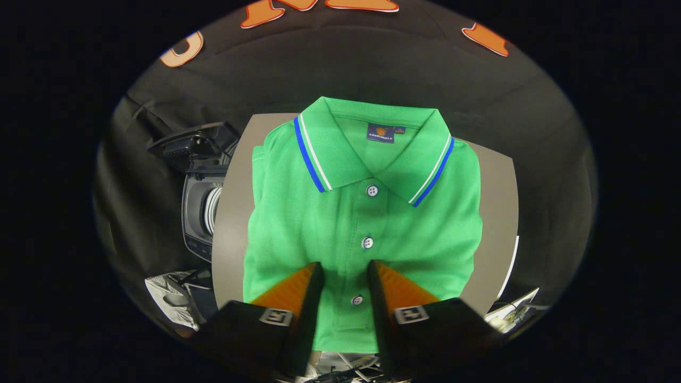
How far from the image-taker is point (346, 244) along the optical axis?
0.442 ft

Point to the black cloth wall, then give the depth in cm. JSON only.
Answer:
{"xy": [372, 69], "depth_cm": 37.7}

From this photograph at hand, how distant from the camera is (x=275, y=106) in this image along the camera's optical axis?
58.9cm

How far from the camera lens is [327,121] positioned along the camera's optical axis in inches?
6.27

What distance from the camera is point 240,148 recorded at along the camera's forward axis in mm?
178

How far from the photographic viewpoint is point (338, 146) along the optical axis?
0.510 feet

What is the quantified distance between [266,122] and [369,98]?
482 mm

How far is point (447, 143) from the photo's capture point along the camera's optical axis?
16.0 cm

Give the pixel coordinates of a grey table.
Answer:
(495,213)

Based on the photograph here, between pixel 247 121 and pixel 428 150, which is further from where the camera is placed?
pixel 247 121

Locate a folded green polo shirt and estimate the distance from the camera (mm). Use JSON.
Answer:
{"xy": [367, 213], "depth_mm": 143}

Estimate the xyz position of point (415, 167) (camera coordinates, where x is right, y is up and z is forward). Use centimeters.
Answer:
(6.8, 3.5, 15.7)

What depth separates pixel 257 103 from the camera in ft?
1.86

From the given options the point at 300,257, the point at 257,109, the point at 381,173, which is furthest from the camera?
the point at 257,109

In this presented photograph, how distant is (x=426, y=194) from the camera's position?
154 mm

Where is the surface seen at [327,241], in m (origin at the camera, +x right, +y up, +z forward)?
(-0.013, -0.040, 0.135)

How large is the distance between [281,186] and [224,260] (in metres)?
0.12

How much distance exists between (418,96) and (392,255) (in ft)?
1.95

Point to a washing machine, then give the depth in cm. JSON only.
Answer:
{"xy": [199, 213], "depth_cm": 38.4}

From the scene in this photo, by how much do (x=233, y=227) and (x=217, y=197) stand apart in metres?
0.37

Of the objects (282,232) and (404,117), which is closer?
(282,232)
